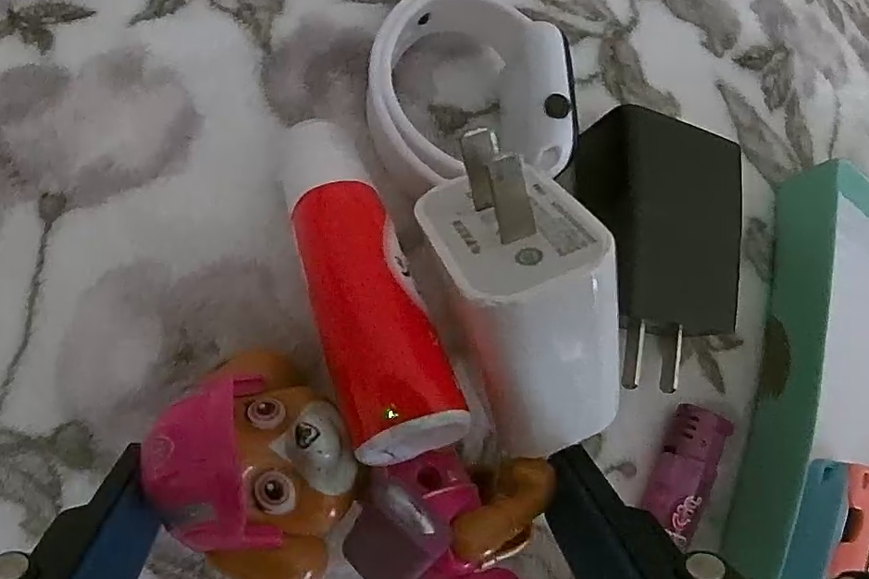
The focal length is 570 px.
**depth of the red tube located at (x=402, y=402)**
8.8 centimetres

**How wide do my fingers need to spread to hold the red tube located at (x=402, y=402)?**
1.8 centimetres

